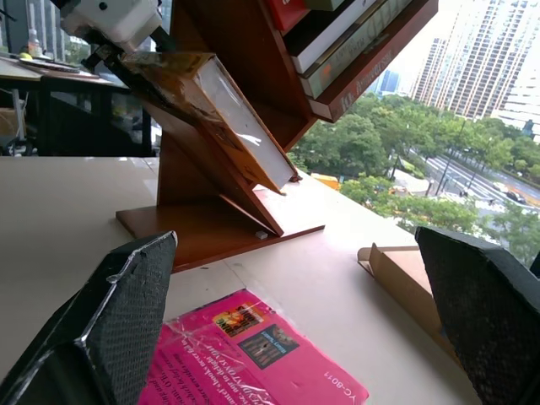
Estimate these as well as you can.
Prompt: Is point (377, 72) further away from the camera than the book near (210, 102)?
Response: Yes.

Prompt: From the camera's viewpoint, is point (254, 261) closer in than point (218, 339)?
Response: No.

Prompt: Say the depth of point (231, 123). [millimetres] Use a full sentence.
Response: The distance from the camera to point (231, 123) comes out to 305 millimetres.

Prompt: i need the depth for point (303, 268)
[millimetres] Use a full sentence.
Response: By my estimate, point (303, 268) is 447 millimetres from the camera.

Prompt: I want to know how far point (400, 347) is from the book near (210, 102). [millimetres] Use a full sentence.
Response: The vector from point (400, 347) to the book near (210, 102) has a length of 300 millimetres.

